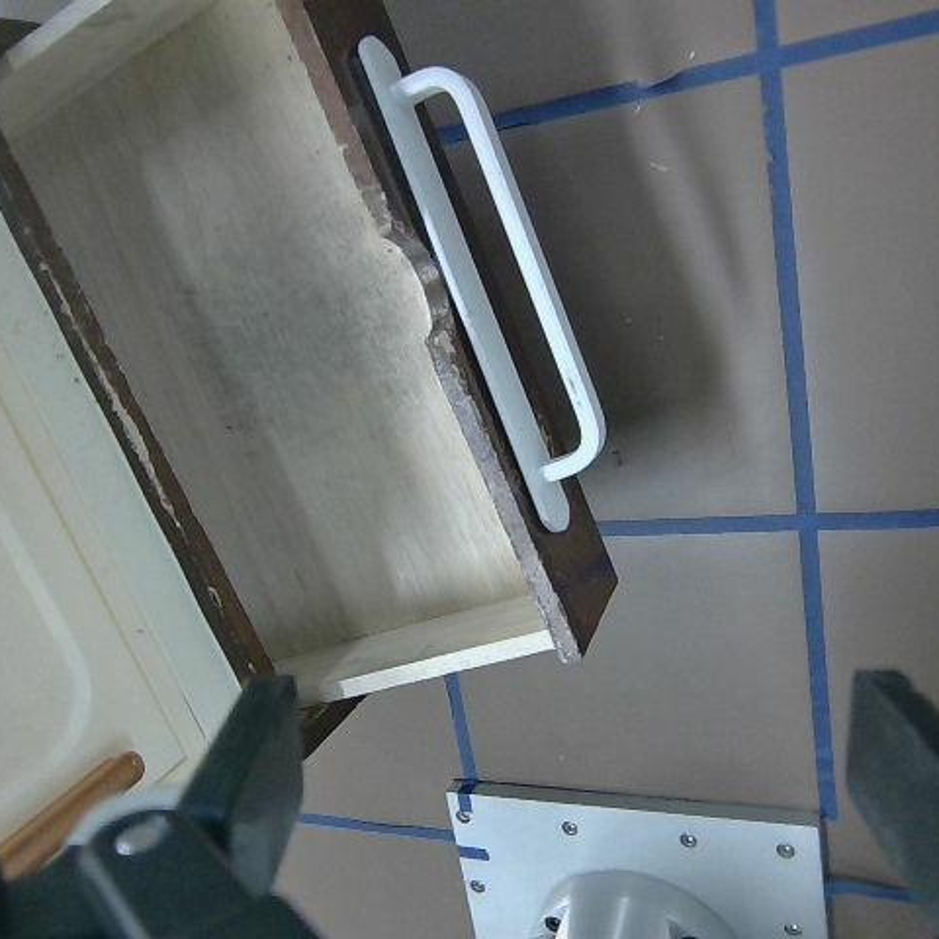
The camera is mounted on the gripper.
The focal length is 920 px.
[request] To put the drawer seen at (x=188, y=157) where the handle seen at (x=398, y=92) is, should it go right or left in the photo?
[reply] right
[request] Given a maximum jaw aperture of 2.4 centimeters, is the handle too wide to be grasped between the jaws? Yes or no?
[reply] yes
